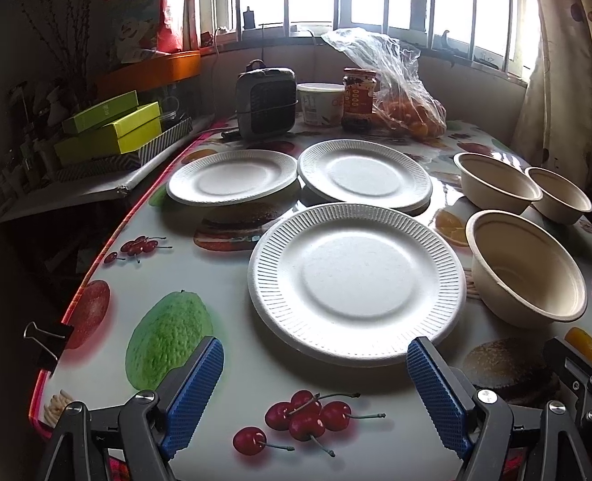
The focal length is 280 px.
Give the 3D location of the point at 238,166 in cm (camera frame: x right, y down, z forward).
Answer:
(-8.5, -11.0, 39.0)

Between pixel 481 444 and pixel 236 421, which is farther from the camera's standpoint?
pixel 236 421

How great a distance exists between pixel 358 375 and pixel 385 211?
0.17 meters

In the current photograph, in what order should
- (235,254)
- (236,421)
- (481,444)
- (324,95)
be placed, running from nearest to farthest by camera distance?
(481,444) → (236,421) → (235,254) → (324,95)

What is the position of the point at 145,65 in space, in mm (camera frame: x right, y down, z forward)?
(-378, -447, 507)

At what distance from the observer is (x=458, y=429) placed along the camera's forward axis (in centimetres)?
5.5

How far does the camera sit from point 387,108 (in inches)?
20.30

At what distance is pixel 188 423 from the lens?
6.9cm

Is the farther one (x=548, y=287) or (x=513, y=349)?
(x=548, y=287)

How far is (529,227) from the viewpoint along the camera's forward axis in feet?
0.65

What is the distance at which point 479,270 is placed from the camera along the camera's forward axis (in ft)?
0.55

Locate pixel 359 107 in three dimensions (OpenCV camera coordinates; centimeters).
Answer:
(11.9, -26.4, 48.5)

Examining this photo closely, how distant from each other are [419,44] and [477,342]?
840mm

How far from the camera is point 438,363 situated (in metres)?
0.08

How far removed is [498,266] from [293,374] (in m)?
0.21

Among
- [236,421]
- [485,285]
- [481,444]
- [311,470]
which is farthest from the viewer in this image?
[485,285]

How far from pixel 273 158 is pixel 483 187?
0.28 meters

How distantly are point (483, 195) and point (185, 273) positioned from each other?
325 mm

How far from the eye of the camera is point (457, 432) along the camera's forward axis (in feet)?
0.18

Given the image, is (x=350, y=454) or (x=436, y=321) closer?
(x=350, y=454)

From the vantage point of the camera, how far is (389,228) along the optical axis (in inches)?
10.03

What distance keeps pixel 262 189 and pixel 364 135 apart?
29.6 centimetres

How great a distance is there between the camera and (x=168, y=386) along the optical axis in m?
0.07
